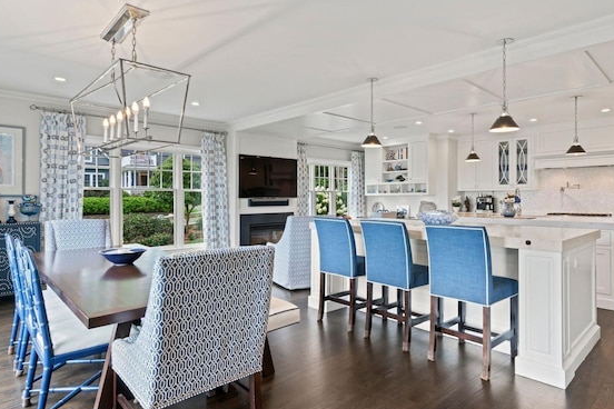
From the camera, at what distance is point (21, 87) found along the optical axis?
4.71 m

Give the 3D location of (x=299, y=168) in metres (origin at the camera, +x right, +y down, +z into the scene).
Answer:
(-0.14, -0.76, 7.96)

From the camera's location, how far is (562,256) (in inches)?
95.7

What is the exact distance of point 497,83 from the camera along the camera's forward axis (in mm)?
4034

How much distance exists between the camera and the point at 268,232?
7349mm

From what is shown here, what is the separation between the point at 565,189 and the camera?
6651 mm

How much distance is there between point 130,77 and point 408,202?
606cm

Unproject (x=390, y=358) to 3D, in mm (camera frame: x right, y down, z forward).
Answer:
(652, 1189, 2925)

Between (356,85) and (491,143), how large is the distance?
410cm

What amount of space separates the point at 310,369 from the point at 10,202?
439 cm

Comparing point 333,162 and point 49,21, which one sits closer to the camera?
point 49,21

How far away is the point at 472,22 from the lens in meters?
2.89

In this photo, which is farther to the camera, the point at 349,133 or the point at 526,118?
the point at 349,133

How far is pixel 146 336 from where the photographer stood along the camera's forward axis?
1684 mm

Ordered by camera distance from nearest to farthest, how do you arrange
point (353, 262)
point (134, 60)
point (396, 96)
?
point (134, 60), point (353, 262), point (396, 96)

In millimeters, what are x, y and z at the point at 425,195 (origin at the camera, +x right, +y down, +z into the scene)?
(2470, -199, 7804)

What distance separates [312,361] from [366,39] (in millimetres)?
2689

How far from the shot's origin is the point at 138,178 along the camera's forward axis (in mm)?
6148

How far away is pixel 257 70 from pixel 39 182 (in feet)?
10.9

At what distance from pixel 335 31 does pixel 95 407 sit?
3.03 metres

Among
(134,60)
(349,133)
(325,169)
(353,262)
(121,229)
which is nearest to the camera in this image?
(134,60)

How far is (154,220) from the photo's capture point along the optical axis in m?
6.39

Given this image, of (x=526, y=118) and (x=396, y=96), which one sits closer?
(x=396, y=96)
